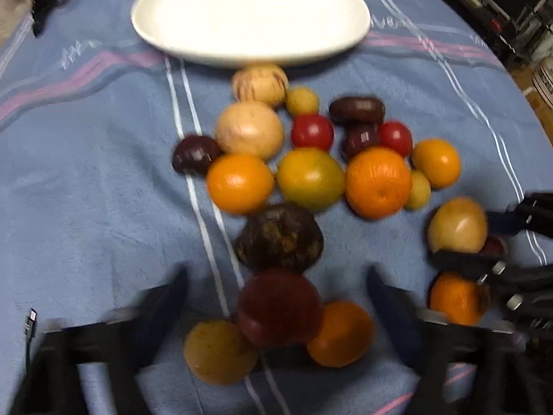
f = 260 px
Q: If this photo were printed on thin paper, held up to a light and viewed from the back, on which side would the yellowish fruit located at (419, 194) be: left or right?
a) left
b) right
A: a
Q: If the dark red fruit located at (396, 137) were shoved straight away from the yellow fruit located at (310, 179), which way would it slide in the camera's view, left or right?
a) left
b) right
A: b
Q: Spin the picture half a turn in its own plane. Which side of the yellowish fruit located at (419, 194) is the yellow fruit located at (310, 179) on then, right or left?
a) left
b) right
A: b
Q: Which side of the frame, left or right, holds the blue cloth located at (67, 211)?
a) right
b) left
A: b
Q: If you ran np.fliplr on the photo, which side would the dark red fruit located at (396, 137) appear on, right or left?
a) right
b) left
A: b
